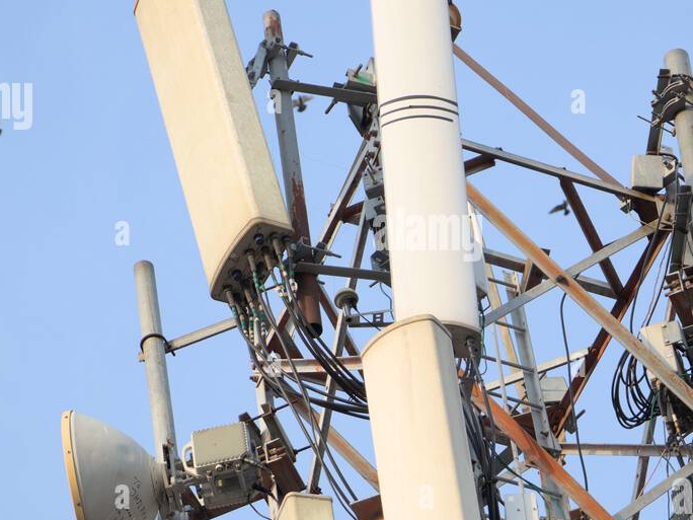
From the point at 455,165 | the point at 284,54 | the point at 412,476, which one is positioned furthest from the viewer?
the point at 284,54

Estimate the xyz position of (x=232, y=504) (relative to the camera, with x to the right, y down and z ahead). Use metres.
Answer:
(-1.19, 2.55, 19.81)

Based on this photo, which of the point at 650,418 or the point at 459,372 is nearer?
the point at 459,372

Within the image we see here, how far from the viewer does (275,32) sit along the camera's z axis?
72.1 feet

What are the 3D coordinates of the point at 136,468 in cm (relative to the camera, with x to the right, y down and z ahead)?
(-214, 213, 1938)

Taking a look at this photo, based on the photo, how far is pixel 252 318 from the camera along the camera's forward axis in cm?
1902

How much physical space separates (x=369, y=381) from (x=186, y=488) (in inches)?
181

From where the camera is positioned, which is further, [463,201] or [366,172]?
[366,172]

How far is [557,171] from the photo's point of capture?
850 inches

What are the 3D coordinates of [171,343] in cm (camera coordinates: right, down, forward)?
(-195, 93, 2127)

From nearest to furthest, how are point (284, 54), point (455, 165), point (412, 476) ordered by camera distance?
point (412, 476) → point (455, 165) → point (284, 54)

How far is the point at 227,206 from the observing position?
18.5 metres

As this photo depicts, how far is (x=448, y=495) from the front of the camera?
1508 centimetres

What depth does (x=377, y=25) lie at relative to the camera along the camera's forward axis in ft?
63.5

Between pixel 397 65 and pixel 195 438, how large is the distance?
176 inches

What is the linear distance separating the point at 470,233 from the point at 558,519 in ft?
22.3

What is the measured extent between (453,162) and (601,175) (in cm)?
443

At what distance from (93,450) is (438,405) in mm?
4728

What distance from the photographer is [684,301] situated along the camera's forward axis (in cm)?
2166

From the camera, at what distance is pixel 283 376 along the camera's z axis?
64.2 feet

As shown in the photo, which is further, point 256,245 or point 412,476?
point 256,245

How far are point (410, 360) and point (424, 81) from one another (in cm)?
399

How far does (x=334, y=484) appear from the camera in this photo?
18.7 metres
